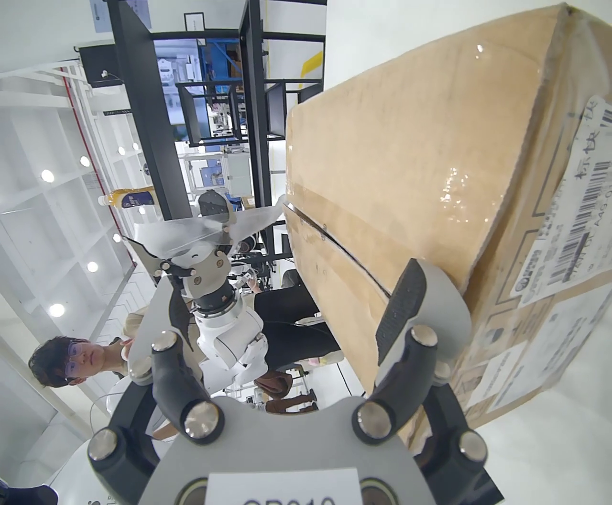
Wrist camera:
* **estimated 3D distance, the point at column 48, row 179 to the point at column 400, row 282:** 5.646 m.
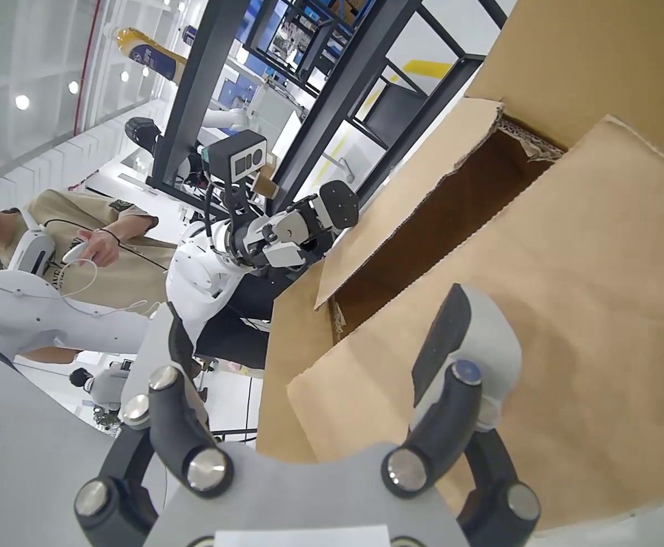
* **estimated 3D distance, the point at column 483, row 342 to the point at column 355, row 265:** 0.204 m.
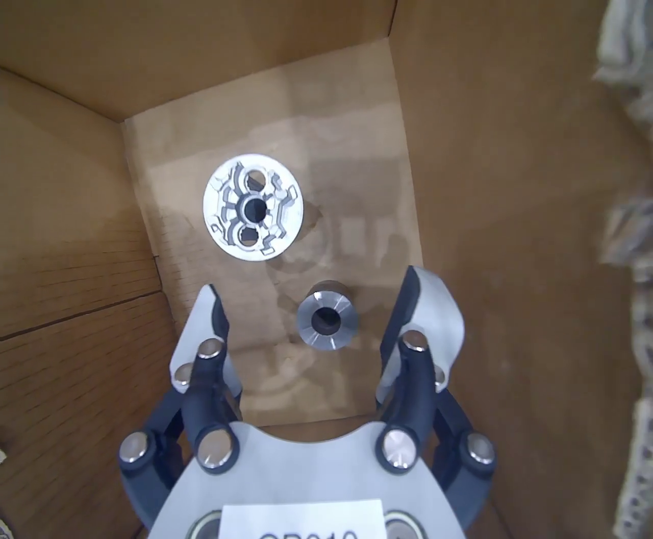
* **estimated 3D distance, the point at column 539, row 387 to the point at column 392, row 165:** 0.153 m.
